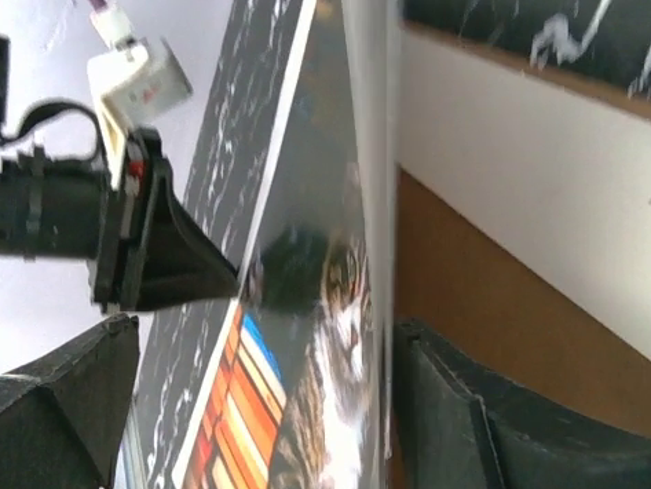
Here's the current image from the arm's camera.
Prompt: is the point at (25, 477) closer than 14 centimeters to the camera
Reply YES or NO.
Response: YES

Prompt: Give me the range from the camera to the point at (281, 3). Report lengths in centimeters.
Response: 42 centimeters

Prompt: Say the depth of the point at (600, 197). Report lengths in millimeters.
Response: 167 millimeters

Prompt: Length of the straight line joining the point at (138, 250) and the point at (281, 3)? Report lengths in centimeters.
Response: 20 centimeters

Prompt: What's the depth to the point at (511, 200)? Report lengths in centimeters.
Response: 20 centimeters

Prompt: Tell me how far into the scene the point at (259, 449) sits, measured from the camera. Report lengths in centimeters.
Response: 34 centimeters

